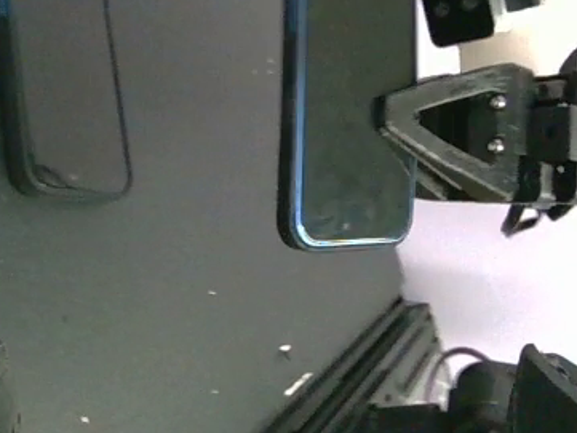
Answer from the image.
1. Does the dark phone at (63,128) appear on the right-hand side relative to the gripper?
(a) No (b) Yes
a
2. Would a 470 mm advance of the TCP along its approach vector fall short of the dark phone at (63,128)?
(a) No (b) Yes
a
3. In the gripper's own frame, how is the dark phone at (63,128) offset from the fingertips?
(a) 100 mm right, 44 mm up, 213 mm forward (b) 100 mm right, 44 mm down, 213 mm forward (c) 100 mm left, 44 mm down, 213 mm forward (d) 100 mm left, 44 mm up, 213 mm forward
c
